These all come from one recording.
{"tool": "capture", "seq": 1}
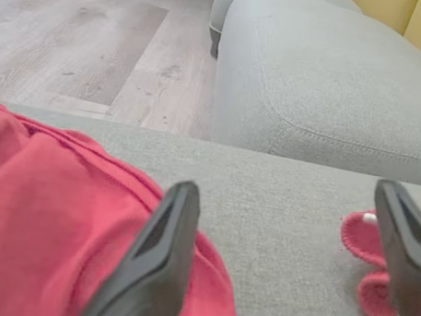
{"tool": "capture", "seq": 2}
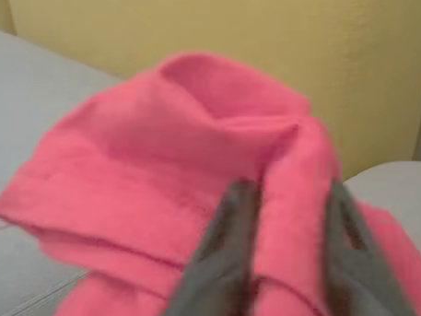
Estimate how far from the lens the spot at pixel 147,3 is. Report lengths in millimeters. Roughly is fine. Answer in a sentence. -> Looking through the camera, the spot at pixel 147,3 is about 863 mm away.
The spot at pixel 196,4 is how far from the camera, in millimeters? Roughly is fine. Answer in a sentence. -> From where the picture was taken, the spot at pixel 196,4 is about 761 mm away.
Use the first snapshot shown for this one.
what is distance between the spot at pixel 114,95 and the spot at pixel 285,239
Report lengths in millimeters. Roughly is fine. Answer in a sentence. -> The straight-line distance between the spot at pixel 114,95 and the spot at pixel 285,239 is 1089 mm.
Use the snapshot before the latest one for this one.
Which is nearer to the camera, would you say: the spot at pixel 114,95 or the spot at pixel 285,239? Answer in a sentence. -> In the comparison between the spot at pixel 114,95 and the spot at pixel 285,239, the closer to the camera is the spot at pixel 285,239.
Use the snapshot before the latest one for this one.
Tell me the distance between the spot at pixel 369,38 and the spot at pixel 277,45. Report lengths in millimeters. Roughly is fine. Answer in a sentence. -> The Euclidean distance from the spot at pixel 369,38 to the spot at pixel 277,45 measures 347 mm.
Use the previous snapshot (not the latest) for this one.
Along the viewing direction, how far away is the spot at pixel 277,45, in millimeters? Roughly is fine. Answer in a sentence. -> The spot at pixel 277,45 is at a depth of 826 mm.
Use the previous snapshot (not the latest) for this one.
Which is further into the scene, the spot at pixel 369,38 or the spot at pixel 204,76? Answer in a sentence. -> Of the spot at pixel 369,38 and the spot at pixel 204,76, the one sitting further away is the spot at pixel 204,76.
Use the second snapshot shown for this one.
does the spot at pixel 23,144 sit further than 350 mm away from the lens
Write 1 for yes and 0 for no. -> 1
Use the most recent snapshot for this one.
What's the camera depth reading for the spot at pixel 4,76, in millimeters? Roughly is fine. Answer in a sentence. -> From where the picture was taken, the spot at pixel 4,76 is about 861 mm away.
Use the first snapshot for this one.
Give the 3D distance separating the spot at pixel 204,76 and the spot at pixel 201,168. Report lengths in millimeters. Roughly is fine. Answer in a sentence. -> distance from the spot at pixel 204,76 to the spot at pixel 201,168 is roughly 1283 mm
